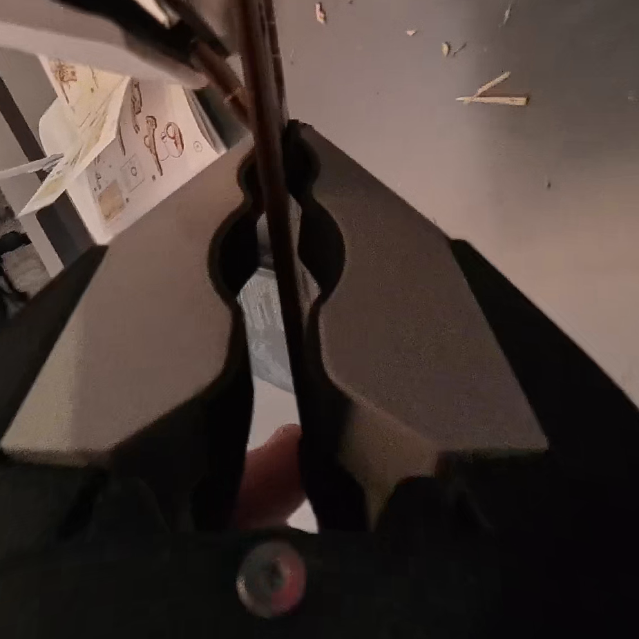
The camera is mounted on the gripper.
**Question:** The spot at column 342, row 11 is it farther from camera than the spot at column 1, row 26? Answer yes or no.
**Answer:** yes

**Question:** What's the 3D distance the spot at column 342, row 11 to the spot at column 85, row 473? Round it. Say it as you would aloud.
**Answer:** twenty-one centimetres

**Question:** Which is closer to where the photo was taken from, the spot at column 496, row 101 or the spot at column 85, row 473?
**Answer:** the spot at column 85, row 473

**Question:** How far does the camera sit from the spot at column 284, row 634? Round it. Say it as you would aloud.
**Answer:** five centimetres

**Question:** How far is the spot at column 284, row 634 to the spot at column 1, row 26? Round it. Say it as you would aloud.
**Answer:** nine centimetres

